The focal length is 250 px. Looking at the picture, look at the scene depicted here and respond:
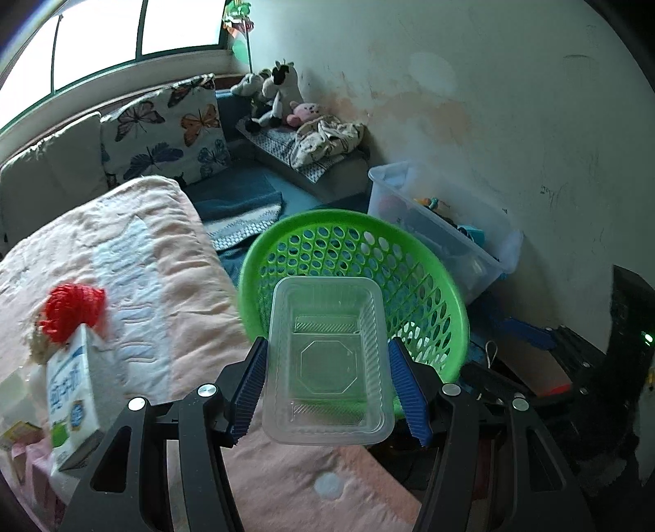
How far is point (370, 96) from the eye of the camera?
781 millimetres

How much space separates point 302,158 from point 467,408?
0.920 meters

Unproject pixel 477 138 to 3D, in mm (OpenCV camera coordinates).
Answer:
(469, -436, 590)

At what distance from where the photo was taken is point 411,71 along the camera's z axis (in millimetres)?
614

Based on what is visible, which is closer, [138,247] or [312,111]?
[138,247]

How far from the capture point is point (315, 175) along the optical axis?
33.47 inches

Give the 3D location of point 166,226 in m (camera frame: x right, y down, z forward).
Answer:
(-0.215, -0.071, 0.285)

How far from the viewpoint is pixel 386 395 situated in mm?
106

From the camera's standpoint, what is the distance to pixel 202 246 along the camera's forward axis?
0.283 meters

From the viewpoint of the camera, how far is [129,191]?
1.089 ft

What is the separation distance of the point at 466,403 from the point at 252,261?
22.9 centimetres

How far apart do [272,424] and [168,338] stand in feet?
0.485

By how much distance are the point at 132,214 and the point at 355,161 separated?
79.3cm

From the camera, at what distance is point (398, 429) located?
41.8 centimetres

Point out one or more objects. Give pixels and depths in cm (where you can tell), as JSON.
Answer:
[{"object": "pink blanket", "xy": [143, 265], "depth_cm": 24.0}, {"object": "milk carton", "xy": [71, 392]}, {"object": "red mesh ball", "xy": [74, 307]}, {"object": "clear plastic food container", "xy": [328, 368]}, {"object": "green mesh basket", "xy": [351, 217]}]

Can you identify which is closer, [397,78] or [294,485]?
[294,485]

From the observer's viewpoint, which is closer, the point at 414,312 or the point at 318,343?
the point at 318,343

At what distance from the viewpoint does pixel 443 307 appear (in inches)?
12.22
